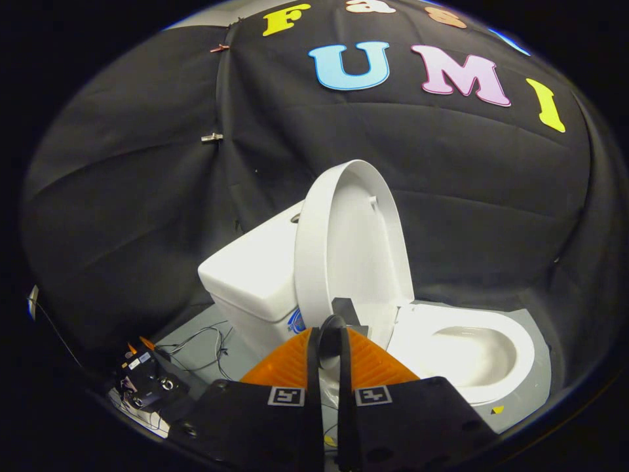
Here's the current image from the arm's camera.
Between the black cloth wall at 463,196 and the grey floor at 201,347, what's the distance? Tell me briefly. I'd say 136.8 centimeters.
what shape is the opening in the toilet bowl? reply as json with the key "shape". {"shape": "oval"}
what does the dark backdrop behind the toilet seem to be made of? it seems to be made of black fabric, with visible seams and wrinkles.
If you stretched a string from the surface at 358,356 straight to the surface at 164,261, how long would it be? Tell me briefly. Somewhere around 111.0 centimeters.
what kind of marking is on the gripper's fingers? each finger has a small square black and white marker that looks like a fiducial tag.
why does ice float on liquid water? ice is less dense than liquid water because its molecules spread out as it freezes.
Estimate the camera's range to the grey floor at 201,347. Tell me briefly. About 80.3 centimeters from the camera.
which one is more distant the surface at 261,269 or the black cloth wall at 463,196
Tell me briefly. the black cloth wall at 463,196
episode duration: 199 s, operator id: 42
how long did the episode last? 199 seconds
